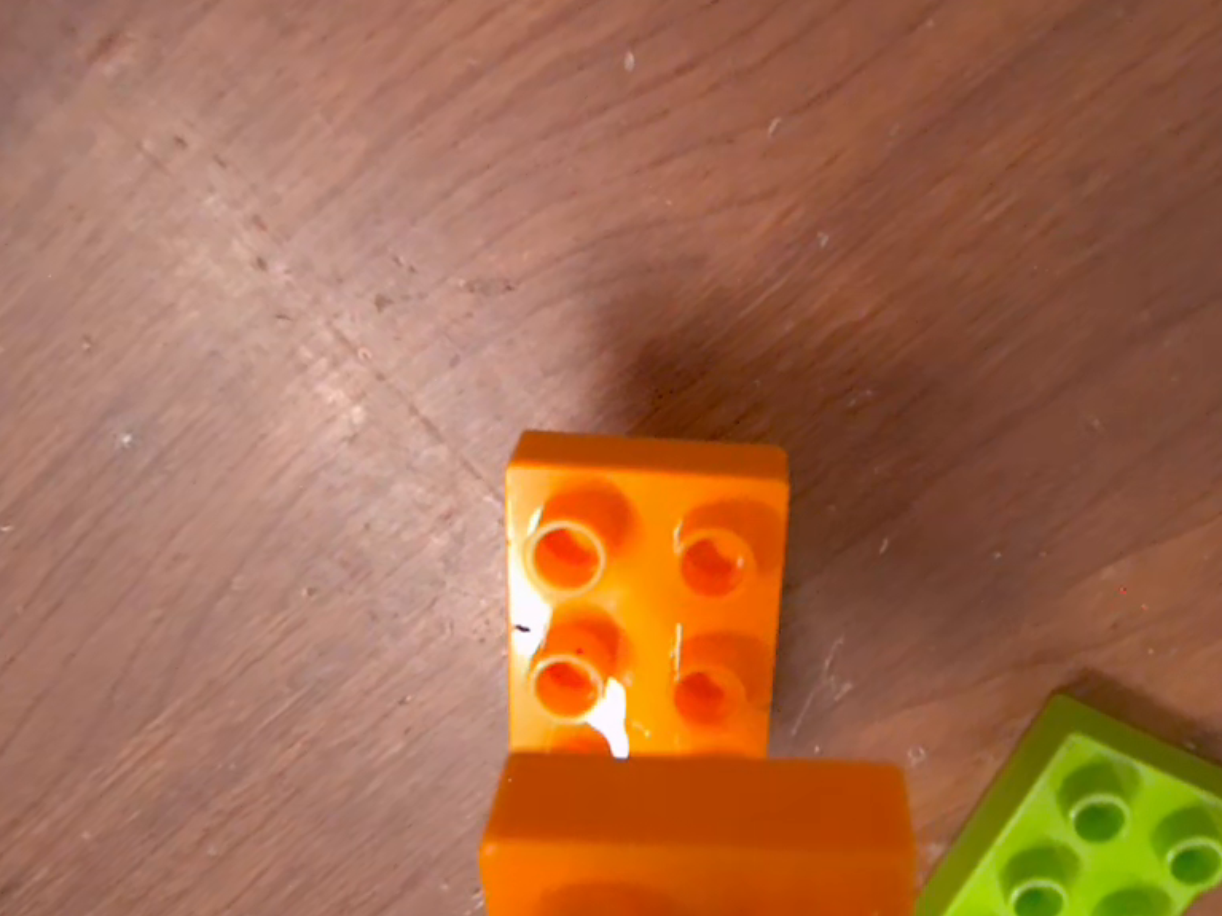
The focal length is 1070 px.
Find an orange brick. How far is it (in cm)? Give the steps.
Location: (647, 526)
Edges: (508, 590), (777, 601)
Apparent span = √((777 - 508)² + (601 - 590)²) = 269 px
True span ≈ 3.2 cm
Depth = focal length · true span / apparent span = 1070 · 3.2 / 269 = 12.7 cm
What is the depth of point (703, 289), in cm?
14.1
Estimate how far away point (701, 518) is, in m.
0.119
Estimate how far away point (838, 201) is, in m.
0.136
